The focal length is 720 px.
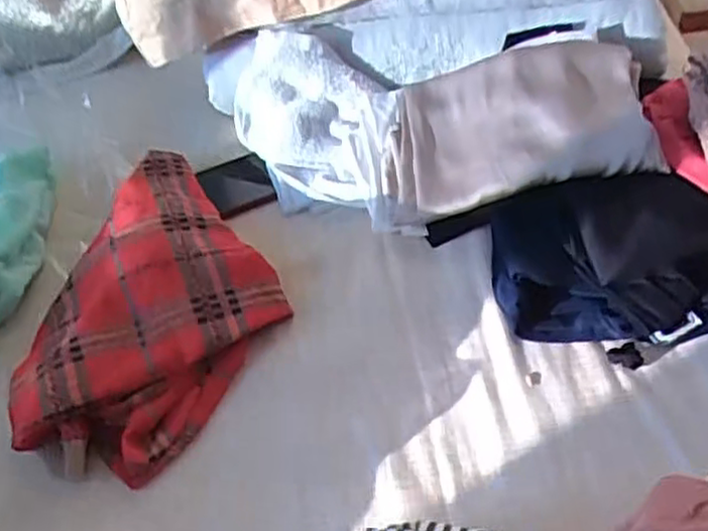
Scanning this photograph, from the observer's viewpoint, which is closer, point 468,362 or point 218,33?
point 468,362

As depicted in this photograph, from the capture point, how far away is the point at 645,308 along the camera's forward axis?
65.8 cm

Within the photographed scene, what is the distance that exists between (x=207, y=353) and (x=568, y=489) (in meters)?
0.330

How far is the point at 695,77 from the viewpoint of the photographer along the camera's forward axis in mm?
740

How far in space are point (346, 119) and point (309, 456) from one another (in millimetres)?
407

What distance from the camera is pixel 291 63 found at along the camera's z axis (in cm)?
81.7

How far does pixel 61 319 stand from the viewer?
68.9 centimetres

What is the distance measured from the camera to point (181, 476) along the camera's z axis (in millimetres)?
600

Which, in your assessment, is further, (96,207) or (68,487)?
(96,207)

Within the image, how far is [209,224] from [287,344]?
16.1 centimetres

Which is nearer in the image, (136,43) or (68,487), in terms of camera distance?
(68,487)

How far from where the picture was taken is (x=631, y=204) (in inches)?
27.75

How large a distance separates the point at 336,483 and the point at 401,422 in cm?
7.8

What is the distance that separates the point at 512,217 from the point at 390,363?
0.192 m

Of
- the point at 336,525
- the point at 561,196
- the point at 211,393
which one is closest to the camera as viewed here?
the point at 336,525

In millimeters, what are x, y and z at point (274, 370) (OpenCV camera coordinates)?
(-72, 95, 653)

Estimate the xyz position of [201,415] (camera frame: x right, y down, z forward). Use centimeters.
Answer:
(-13.7, 13.5, 64.3)

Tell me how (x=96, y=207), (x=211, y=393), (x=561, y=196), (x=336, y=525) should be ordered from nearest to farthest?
(x=336, y=525), (x=211, y=393), (x=561, y=196), (x=96, y=207)

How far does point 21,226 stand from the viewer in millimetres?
763

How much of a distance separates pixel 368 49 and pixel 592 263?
0.363 metres

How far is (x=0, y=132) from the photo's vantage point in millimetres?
837

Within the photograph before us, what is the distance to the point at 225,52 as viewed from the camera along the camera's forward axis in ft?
2.804

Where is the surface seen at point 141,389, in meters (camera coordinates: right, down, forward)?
(-0.186, 0.109, 0.628)
